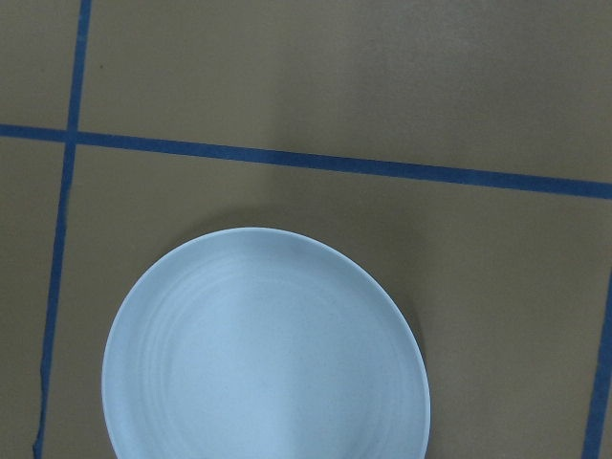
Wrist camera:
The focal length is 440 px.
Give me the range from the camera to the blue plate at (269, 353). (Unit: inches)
About 12.6 in.
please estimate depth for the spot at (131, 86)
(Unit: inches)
About 13.5 in.
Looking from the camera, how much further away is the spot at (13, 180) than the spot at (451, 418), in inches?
About 2.5 in.
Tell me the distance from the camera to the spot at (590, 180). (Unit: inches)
About 11.1 in.
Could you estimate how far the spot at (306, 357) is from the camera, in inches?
About 12.4 in.
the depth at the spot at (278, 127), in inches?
About 12.6 in.
